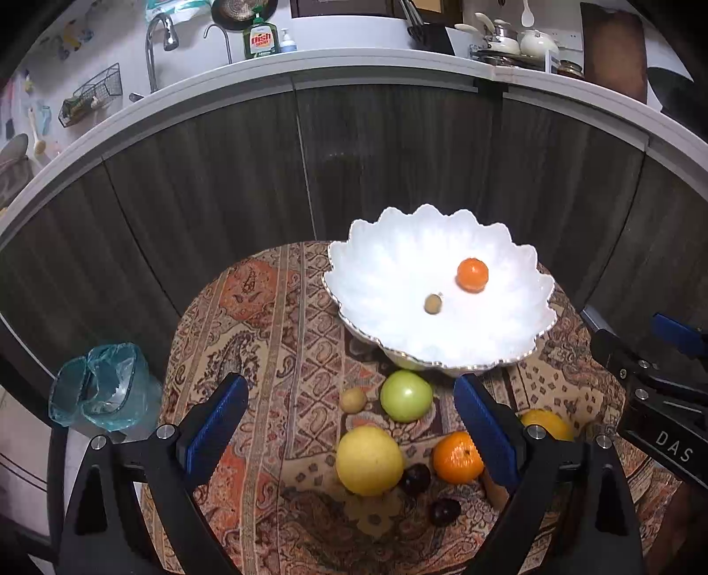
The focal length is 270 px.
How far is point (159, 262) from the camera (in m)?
0.505
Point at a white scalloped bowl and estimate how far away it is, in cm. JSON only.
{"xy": [392, 262], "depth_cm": 38.5}
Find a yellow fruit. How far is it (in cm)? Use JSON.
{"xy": [370, 460], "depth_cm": 17.4}
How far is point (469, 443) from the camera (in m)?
0.185
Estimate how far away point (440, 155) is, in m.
0.522
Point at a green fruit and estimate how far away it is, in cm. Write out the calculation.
Location: (406, 394)
Edge pixels: (389, 416), (421, 377)
Size in pixels = √((421 − 389)² + (416 − 377)²) = 50 px
Physical size ≈ 4.4 cm
Depth = focal length × physical size ÷ size in pixels = 270 × 4.4 ÷ 50 = 23.8 cm
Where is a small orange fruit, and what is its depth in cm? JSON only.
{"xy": [455, 458], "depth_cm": 18.0}
